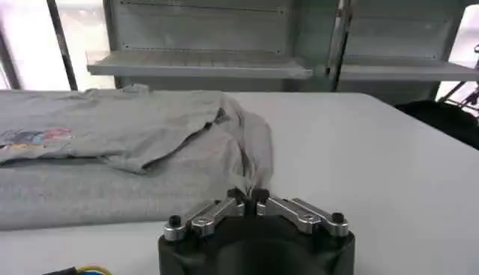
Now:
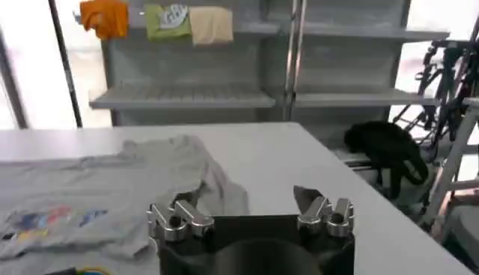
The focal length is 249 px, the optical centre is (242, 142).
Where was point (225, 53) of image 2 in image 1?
[251, 13]
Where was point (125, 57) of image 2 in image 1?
[132, 14]
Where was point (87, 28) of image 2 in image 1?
out of view
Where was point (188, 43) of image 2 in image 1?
out of view
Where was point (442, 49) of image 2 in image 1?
out of view
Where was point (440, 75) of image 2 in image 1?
out of view
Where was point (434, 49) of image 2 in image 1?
out of view
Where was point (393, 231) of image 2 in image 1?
out of view
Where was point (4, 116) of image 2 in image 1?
out of view
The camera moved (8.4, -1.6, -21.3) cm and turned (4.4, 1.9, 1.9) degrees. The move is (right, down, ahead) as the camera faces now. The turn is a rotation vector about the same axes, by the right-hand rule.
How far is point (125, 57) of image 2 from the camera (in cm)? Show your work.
Same point in image 1: (132, 14)
Lens distortion: small
Without the rotation = (132, 14) rotated by (-4.4, -1.9, -1.9) degrees = (122, 39)
Disparity in y = 39 - 57 = -18 px
Pixels from centre = 39 - 142 = -103 px
Depth = (focal length * move down - pixels from centre * move ahead) / disparity = (249 * (-1.6) - (-103) * (-21.3)) / (-18) = (-398.4 - 2193.9) / (-18) = -2592.3 / (-18) = 144.0 cm
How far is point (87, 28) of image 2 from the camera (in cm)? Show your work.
Same point in image 1: out of view, so can't triangulate
Estimated depth ≈ 105.0 cm
